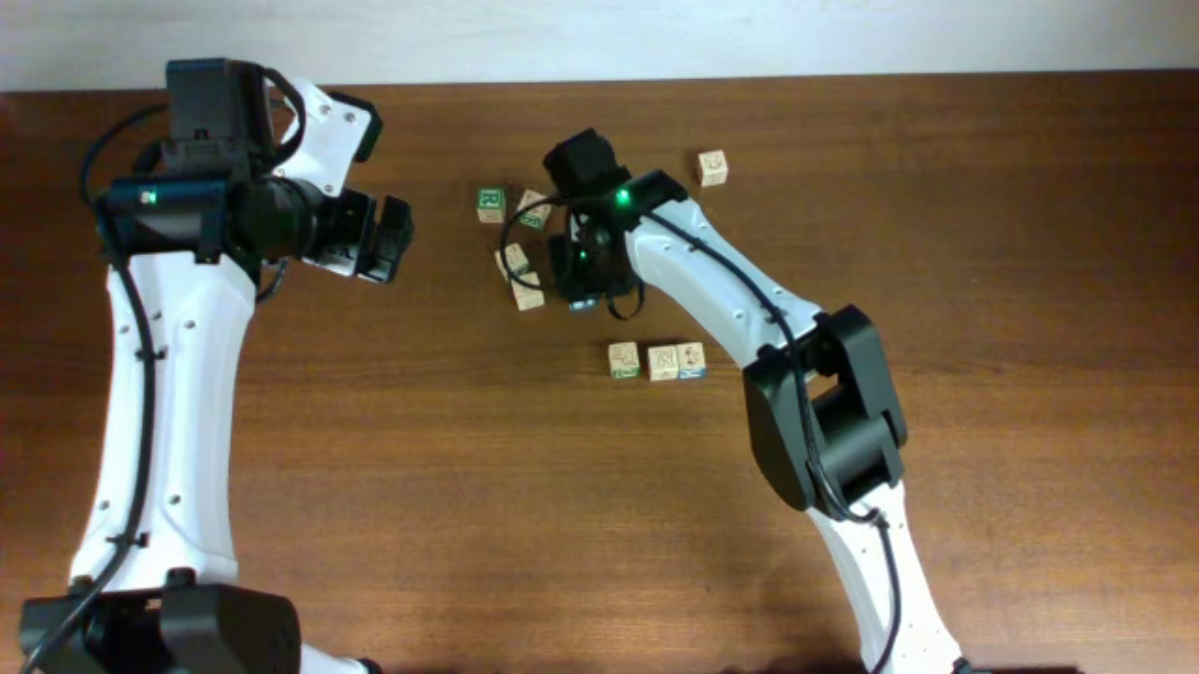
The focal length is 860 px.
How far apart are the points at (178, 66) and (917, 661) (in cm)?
66.7
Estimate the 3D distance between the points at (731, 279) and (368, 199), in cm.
27.8
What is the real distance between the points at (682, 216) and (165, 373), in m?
0.390
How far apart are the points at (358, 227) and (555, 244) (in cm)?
26.2
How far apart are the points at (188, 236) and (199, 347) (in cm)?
6.5
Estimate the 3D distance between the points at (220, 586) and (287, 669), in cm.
10.0
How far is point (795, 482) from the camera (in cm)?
58.4
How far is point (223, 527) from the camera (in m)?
0.446
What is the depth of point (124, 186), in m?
0.481
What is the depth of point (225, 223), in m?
0.472
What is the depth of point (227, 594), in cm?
40.5
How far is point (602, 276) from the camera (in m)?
0.834
